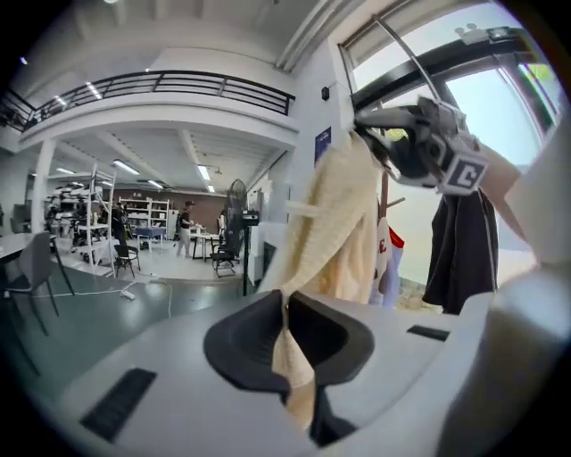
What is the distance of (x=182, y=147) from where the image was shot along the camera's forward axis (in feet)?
8.256

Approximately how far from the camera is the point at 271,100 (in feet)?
6.958

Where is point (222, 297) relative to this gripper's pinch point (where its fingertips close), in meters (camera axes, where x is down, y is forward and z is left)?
(0.874, 1.390, 0.811)

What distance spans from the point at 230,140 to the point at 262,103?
100.8cm

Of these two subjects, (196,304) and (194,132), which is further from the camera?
(194,132)

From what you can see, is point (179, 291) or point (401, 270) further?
point (179, 291)

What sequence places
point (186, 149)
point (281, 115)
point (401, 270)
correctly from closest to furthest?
point (401, 270) < point (281, 115) < point (186, 149)

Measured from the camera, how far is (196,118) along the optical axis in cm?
145.3

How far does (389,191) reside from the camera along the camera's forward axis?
1.096 metres

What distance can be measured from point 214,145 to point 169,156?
1.610 m

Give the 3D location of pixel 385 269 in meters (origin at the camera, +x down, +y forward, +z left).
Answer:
(0.170, 0.434, -0.386)

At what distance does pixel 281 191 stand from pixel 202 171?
2.655m

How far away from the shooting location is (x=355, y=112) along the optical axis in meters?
1.268

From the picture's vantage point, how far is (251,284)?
2013 mm

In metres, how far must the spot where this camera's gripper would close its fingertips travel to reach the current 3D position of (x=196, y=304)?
1.758

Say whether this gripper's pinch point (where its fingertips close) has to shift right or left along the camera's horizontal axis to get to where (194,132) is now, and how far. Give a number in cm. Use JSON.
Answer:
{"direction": "left", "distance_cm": 181.9}

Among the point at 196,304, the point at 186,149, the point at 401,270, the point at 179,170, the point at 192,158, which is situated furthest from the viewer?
the point at 179,170

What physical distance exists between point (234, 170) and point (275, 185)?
2.493m

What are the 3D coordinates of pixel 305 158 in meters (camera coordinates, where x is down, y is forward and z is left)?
(-0.968, 1.821, -0.289)

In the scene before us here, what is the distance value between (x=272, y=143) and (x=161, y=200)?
5.940 metres

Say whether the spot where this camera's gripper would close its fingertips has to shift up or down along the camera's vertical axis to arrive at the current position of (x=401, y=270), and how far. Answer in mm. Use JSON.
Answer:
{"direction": "down", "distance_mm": 359}

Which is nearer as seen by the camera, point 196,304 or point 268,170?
point 196,304

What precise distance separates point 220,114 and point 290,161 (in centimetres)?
139.0

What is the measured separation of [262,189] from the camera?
2.435 meters

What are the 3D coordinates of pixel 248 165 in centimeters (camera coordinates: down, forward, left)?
(-174.4, 367.2, 108.6)

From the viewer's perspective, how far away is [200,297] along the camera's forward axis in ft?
4.593

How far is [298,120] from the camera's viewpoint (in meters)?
2.053
